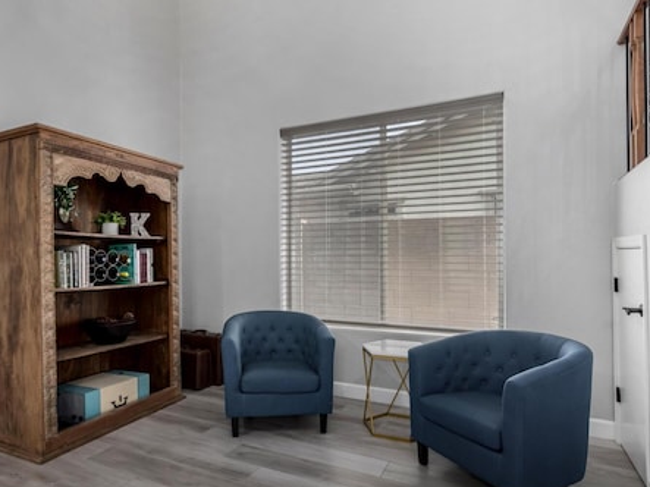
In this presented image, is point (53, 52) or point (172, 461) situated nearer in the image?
point (172, 461)

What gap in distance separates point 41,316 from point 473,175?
3.19m

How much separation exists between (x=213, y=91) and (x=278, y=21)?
0.92 meters

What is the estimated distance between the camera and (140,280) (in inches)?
131

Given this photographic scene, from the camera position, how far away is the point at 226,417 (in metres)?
3.08

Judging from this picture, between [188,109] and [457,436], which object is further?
[188,109]

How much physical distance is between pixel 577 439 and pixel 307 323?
1.84 m

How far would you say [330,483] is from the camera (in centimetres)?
231

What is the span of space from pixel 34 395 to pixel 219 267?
2.04 meters

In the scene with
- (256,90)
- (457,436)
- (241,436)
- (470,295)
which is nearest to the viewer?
(457,436)

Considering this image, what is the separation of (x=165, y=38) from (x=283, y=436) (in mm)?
3969

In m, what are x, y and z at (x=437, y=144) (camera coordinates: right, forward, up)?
(0.88, 3.55, 0.79)

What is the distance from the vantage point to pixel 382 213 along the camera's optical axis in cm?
371

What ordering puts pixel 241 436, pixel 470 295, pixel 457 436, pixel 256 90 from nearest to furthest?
pixel 457 436 < pixel 241 436 < pixel 470 295 < pixel 256 90

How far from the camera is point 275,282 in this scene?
13.1ft

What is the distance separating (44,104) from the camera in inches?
121

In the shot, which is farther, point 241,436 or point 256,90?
point 256,90

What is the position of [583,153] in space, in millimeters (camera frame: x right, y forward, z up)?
(1737, 3126, 609)

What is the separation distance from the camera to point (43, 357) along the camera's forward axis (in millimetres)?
2436

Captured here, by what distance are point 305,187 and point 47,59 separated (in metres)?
2.32

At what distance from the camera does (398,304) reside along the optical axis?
143 inches

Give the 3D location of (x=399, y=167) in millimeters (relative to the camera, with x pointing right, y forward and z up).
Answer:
(606, 3658, 625)

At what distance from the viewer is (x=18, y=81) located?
2893mm
